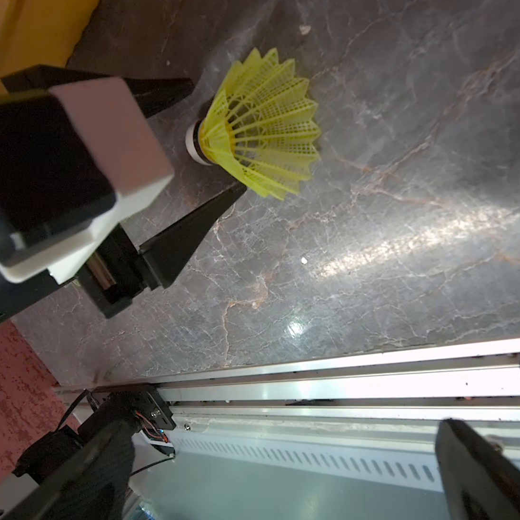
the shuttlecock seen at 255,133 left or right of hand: left
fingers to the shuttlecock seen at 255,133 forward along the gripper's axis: 13.8 cm
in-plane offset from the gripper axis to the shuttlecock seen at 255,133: left: 1.8 cm, up: 6.5 cm
